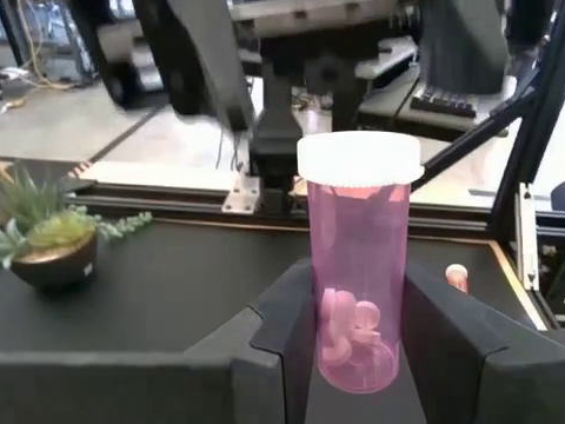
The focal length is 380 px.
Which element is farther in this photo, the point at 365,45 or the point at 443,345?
the point at 365,45

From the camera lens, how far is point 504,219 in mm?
553

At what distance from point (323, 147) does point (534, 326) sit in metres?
0.48

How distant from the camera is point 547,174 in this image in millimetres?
2352

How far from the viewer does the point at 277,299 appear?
0.08 metres

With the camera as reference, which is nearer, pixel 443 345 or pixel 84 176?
pixel 443 345

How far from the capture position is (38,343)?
42.8 cm

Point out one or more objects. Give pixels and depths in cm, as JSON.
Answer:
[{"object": "pink medicine bottle", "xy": [359, 271], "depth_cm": 8.8}]

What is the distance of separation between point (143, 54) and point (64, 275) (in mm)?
398

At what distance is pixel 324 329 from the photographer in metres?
0.10

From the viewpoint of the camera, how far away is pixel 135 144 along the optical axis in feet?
9.70

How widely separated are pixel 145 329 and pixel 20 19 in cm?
455.2

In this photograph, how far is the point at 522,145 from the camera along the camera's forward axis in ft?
1.65

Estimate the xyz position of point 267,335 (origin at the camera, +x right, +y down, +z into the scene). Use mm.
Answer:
(-2, 21, 66)

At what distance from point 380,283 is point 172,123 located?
11.348 ft

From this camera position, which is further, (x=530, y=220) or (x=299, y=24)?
(x=530, y=220)

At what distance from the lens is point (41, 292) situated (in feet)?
1.62

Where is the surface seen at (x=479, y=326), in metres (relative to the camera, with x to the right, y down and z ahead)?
(0.035, 0.020, 0.064)
